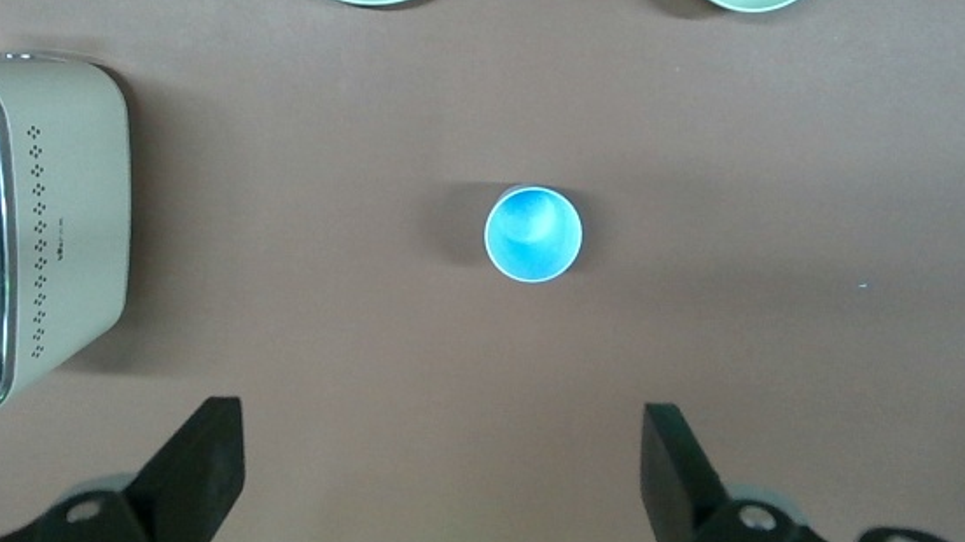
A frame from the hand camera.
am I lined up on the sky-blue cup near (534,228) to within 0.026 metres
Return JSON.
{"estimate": false}

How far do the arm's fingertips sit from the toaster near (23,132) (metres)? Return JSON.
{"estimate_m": 0.425}

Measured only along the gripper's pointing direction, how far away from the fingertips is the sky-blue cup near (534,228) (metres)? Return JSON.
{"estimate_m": 0.446}

